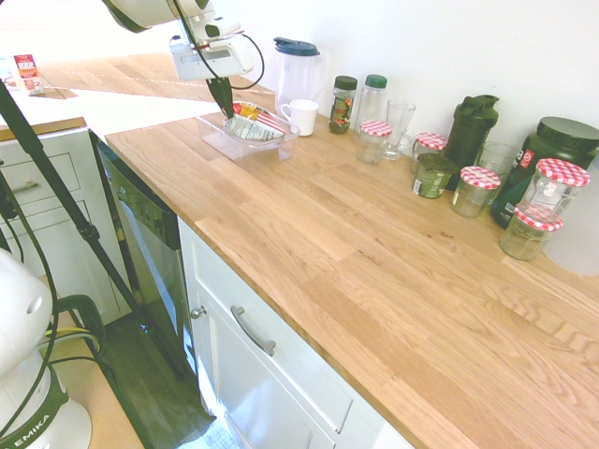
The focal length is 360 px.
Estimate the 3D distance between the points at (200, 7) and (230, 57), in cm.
11.9
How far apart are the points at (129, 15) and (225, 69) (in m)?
0.20
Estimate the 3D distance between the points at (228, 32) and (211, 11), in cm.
6.0
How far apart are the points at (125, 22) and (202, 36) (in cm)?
14.4
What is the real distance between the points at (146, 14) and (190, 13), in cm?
7.5
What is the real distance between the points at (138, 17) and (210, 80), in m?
0.20
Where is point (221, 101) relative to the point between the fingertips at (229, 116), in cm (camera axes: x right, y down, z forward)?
-1.4, -2.6, -3.0
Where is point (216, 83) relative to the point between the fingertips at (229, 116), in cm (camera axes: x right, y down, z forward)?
-1.9, -5.7, -5.5
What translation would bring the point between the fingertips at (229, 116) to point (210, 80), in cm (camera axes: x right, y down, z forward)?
-3.5, -6.5, -5.1
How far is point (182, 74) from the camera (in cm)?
83.7
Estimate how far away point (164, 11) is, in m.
0.64
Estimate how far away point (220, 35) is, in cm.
71.4
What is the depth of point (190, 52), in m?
0.79
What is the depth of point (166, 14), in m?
0.64
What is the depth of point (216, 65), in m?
0.78
